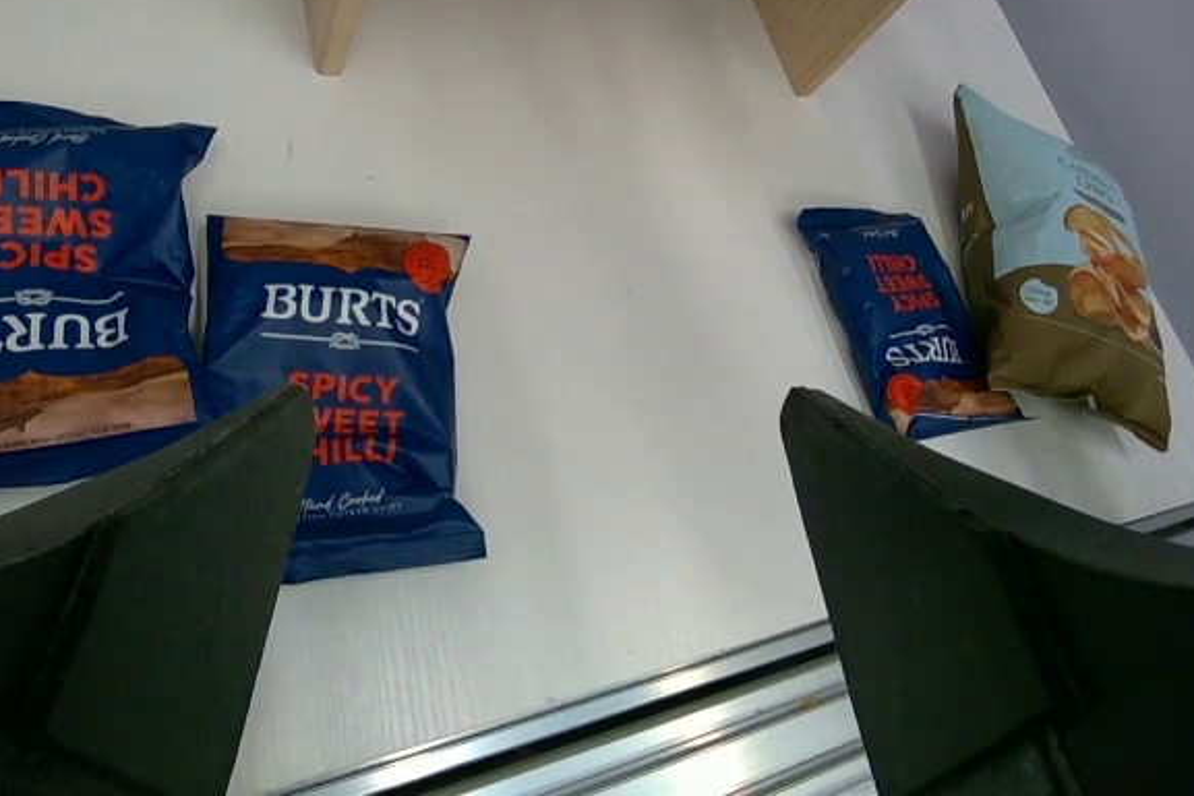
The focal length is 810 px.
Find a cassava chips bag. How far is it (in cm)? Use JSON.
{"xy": [1060, 298], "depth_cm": 57.1}
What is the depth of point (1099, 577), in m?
0.07
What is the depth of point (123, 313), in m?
0.36
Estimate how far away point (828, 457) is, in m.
0.13
